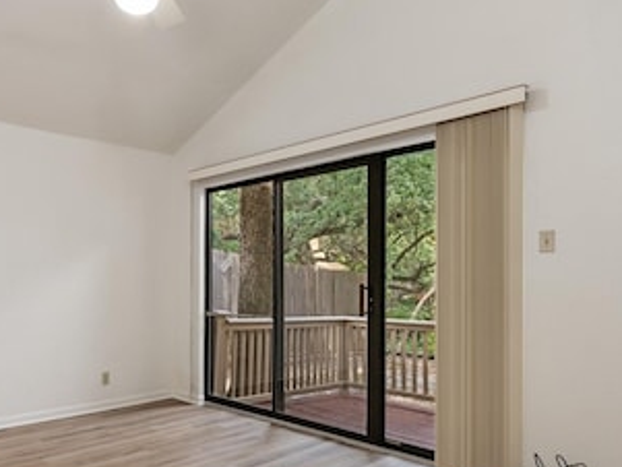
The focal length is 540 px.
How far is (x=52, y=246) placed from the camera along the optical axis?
162 inches

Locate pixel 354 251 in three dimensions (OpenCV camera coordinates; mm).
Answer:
(267, 139, 3979)

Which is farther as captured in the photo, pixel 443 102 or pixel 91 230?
pixel 91 230

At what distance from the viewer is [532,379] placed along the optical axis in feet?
10.1

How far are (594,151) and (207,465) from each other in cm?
267

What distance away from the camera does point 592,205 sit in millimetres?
2980

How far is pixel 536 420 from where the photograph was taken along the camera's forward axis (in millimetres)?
3040

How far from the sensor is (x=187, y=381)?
15.7 ft

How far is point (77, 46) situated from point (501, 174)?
2754mm

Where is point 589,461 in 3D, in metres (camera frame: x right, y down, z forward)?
(1.33, 1.14, 2.90)

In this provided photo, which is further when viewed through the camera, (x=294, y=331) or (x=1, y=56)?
(x=294, y=331)

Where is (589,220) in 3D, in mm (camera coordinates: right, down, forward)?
(1316, -47, 2981)

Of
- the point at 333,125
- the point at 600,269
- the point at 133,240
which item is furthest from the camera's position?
the point at 133,240

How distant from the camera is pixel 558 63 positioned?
312 cm

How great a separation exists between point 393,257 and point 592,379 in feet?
4.40

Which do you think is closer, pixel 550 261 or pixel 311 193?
pixel 550 261

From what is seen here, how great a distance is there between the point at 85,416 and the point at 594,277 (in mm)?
3640

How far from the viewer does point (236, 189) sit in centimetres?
481

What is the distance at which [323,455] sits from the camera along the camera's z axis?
347cm

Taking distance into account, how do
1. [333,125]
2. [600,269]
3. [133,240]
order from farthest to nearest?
[133,240]
[333,125]
[600,269]

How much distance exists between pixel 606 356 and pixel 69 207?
3.79 metres

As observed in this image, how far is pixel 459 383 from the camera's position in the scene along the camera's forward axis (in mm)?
3234

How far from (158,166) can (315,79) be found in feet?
6.01
